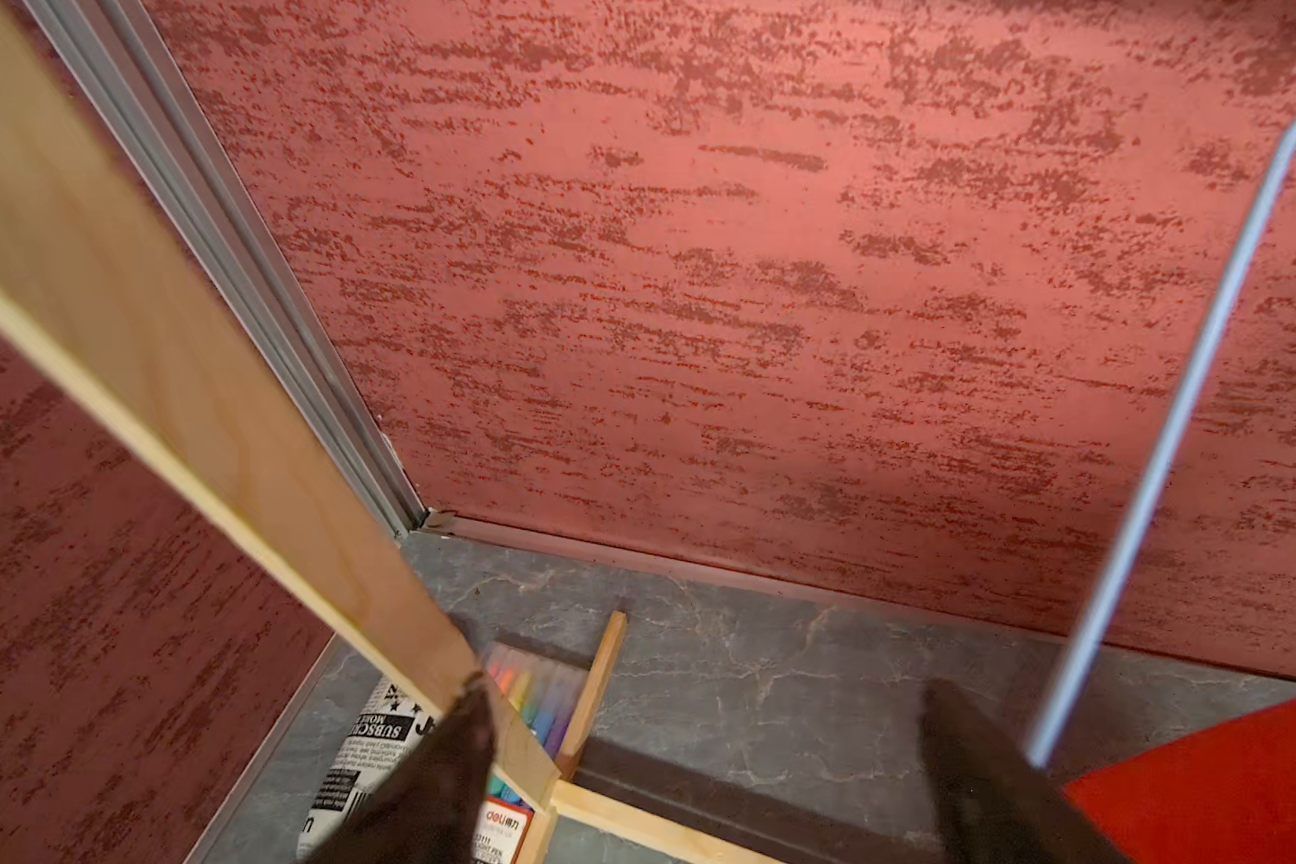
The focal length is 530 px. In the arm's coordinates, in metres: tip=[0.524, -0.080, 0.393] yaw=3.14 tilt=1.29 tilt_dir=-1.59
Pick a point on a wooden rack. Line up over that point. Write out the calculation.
Wooden rack: at (163, 370)
Where the gripper would land: below the image
Offset right in the image ≈ -0.103 m
Offset up in the image ≈ 0.041 m
Image right, in the arm's axes = (cos(yaw), sin(yaw)) = (cos(3.14), sin(3.14)) = (-1.000, 0.002)
Image up, in the arm's axes = (-sin(yaw), cos(yaw)) = (-0.002, -1.000)
Move = offset right * image right + offset up * image up = -0.103 * (-1.000, 0.002) + 0.041 * (-0.002, -1.000) = (0.103, -0.041) m
Target = tip + move = (0.524, -0.080) + (0.103, -0.041) = (0.627, -0.121) m
Distance to move = sqrt(0.103^2 + (-0.041)^2) = 0.111 m
Lined up already (within 0.02 m)? 0.111 >= 0.02, so no
